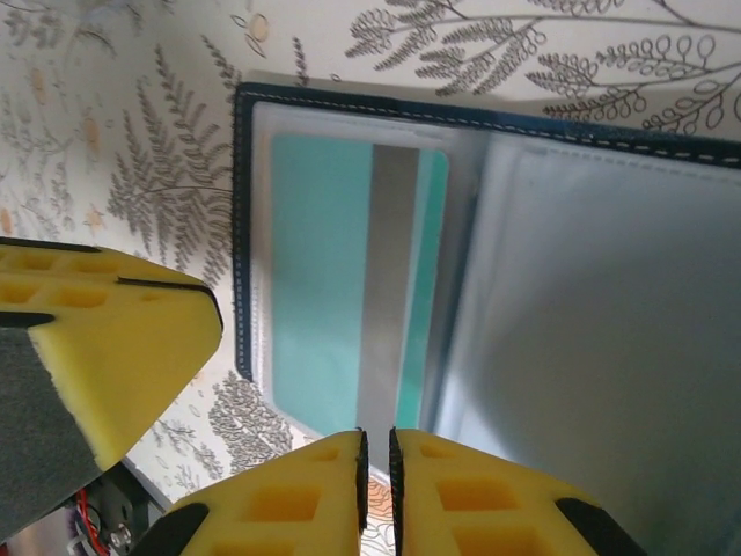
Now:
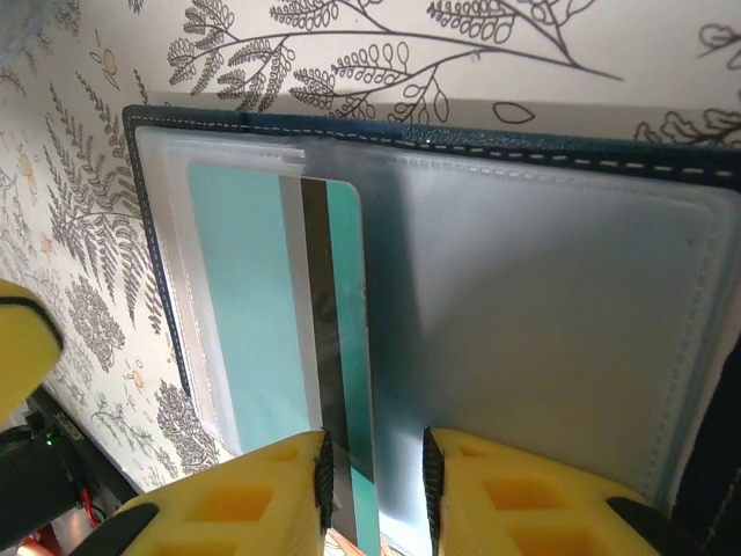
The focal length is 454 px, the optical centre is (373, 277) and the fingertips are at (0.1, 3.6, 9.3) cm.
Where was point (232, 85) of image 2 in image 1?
[441, 63]
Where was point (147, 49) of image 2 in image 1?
[321, 17]
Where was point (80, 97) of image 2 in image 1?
[200, 62]
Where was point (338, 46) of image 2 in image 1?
[613, 34]
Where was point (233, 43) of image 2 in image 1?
[457, 20]
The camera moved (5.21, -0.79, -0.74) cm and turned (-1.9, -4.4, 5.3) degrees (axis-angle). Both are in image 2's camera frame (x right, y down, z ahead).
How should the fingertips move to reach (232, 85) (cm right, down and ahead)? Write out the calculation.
Same point in image 1: (441, 63)
Lens distortion: small
Without the rotation = (441, 63) rotated by (1.9, 4.4, -5.3) degrees = (457, 34)
Disparity in x = 457 - 232 = 225 px
Pixels from centre = 457 - 373 = 84 px
Depth = (focal length * move right - pixels from centre * move ahead) / disparity = (454 * 5.21 - 84 * (-0.74)) / 225 = (2365.34 - (-62.16)) / 225 = 2427.5 / 225 = 10.8 cm
Right of the camera = (x - centre x) * depth / focal length = (232 - 373) * 10.8 / 454 = -3.4 cm
Down from the camera = (y - centre y) * depth / focal length = (85 - 277) * 10.8 / 454 = -4.6 cm
Offset = (right, down, depth) - fingertips = (-3.4, -4.6, 10.8) - (0.1, 3.6, 9.3) = (-3.5, -8.2, 1.5) cm
Would the fingertips close on that exact spot? no
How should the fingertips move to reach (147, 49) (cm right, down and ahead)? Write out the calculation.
Same point in image 1: (321, 17)
Lens distortion: small
Without the rotation = (321, 17) rotated by (1.9, 4.4, -5.3) degrees = (331, 3)
Disparity in x = 331 - 147 = 184 px
Pixels from centre = 331 - 373 = -42 px
Depth = (focal length * move right - pixels from centre * move ahead) / disparity = (454 * 5.21 - (-42) * (-0.74)) / 184 = (2365.34 - 31.08) / 184 = 2334.26 / 184 = 12.7 cm
Right of the camera = (x - centre x) * depth / focal length = (147 - 373) * 12.7 / 454 = -6.3 cm
Down from the camera = (y - centre y) * depth / focal length = (49 - 277) * 12.7 / 454 = -6.4 cm
Offset = (right, down, depth) - fingertips = (-6.3, -6.4, 12.7) - (0.1, 3.6, 9.3) = (-6.4, -10.0, 3.4) cm
Would the fingertips close on that exact spot? no
